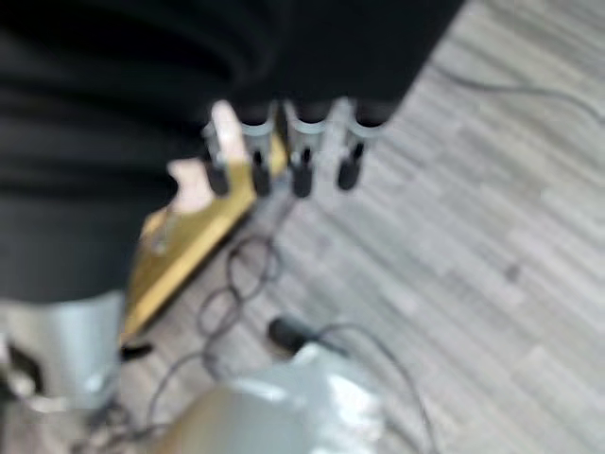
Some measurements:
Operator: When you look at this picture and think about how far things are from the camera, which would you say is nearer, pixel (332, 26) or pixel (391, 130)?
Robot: Pixel (332, 26), by the look of it.
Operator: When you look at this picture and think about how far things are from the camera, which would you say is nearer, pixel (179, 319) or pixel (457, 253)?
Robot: Pixel (457, 253), by the look of it.
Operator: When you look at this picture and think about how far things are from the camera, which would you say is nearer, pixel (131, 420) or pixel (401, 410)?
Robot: Pixel (401, 410), by the look of it.
